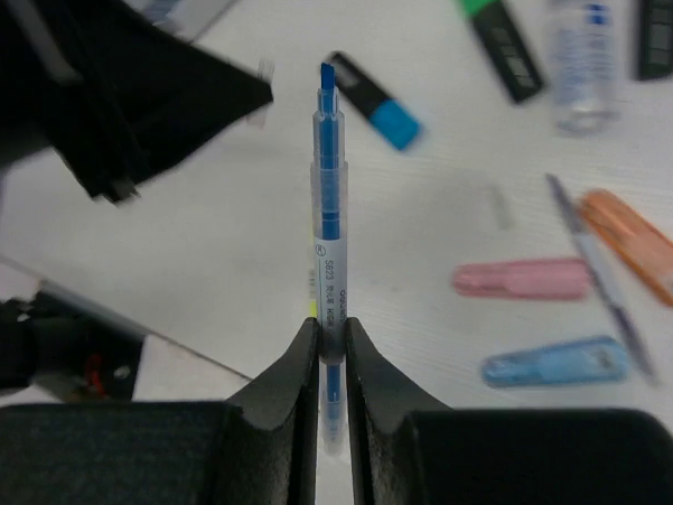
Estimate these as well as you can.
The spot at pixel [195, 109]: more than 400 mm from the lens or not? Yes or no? No.
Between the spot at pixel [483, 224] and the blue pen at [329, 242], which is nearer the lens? The blue pen at [329, 242].
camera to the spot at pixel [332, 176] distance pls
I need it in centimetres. 11.7 cm.
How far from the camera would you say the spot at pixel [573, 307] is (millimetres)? 283 mm.
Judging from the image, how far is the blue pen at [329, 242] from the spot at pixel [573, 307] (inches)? 8.9 in.
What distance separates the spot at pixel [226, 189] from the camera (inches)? 16.7 in.
